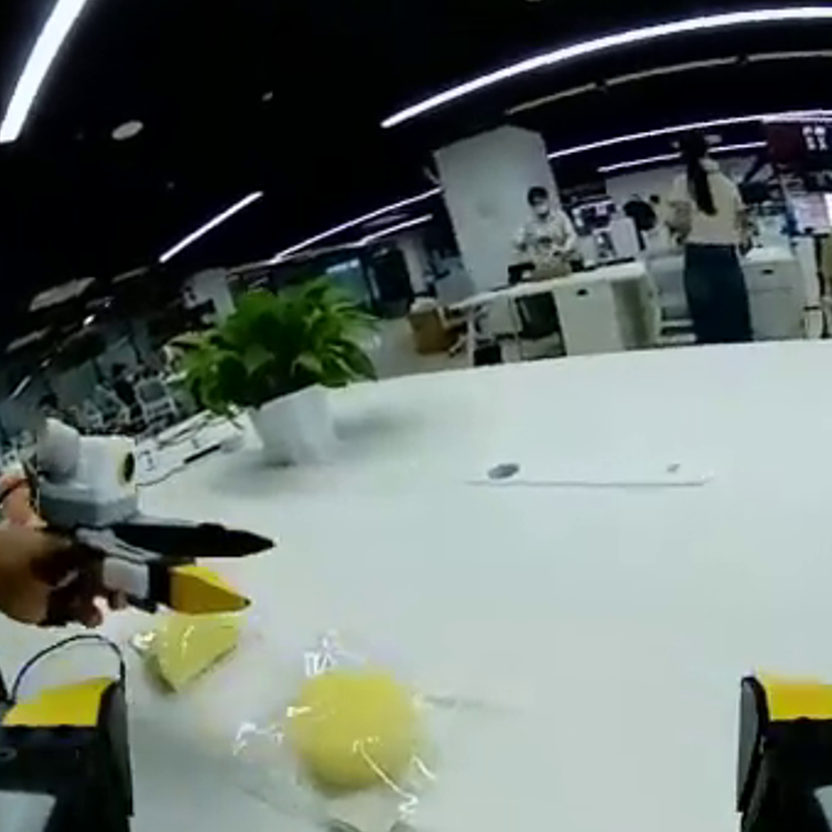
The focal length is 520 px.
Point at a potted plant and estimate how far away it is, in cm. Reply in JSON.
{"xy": [268, 364], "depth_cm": 83.3}
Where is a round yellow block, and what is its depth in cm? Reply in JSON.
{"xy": [349, 720], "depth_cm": 27.4}
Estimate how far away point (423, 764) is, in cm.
27.3
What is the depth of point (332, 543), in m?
0.584
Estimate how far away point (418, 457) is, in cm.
77.7
